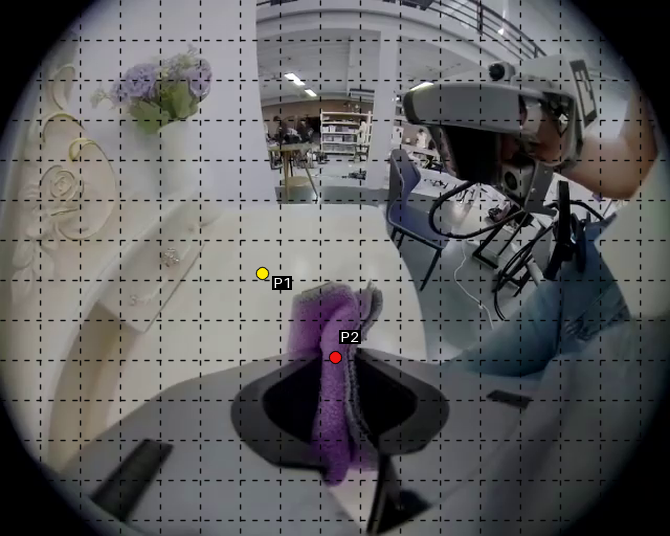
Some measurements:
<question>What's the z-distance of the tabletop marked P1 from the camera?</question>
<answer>The depth of the tabletop marked P1 is 0.182 m.</answer>
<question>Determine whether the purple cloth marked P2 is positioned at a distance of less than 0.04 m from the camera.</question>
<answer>Nope.</answer>
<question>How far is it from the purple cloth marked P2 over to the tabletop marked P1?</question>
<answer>The purple cloth marked P2 and the tabletop marked P1 sit about 0.136 m from each other.</answer>
